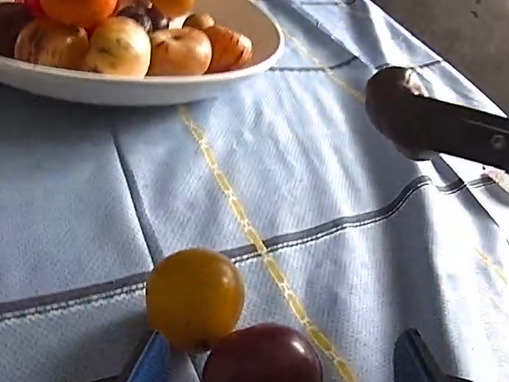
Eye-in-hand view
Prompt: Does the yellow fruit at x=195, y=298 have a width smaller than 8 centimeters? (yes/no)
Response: yes

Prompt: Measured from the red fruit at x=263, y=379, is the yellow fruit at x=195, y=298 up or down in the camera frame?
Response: up

